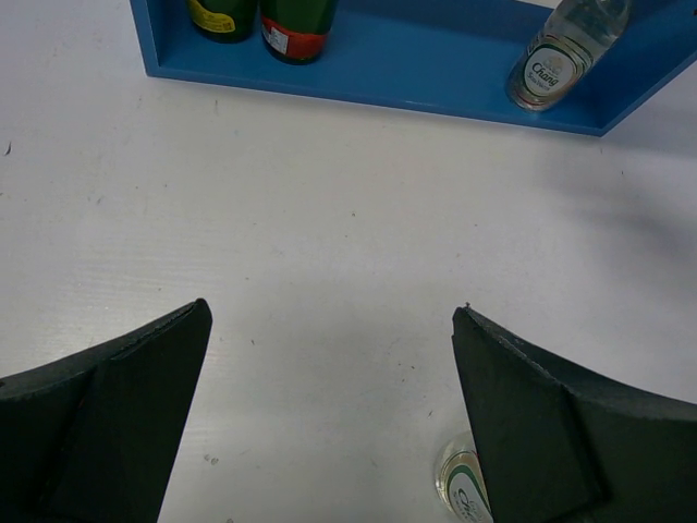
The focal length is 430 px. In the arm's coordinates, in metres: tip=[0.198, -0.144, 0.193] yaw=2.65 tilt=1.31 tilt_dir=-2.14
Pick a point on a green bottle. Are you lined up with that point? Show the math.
Green bottle: pixel (223, 21)
Where the gripper would land if lowered vertically: (267, 384)
Error right in the picture ≈ -0.072 m
Error up in the picture ≈ 0.303 m
Picture right, in the arm's axes = (cos(yaw), sin(yaw)) = (cos(2.65), sin(2.65)) = (-0.882, 0.472)
Picture up, in the arm's axes = (-sin(yaw), cos(yaw)) = (-0.472, -0.882)
Move = error right × picture right + error up × picture up = -0.072 × (-0.882, 0.472) + 0.303 × (-0.472, -0.882) = (-0.080, -0.301) m
Target = tip + move = (0.198, -0.144) + (-0.080, -0.301) = (0.118, -0.445) m
Distance to move = √((-0.080)² + (-0.301)²) = 0.311 m
Lined up (within 0.02 m)? 0.311 ≥ 0.02, so no
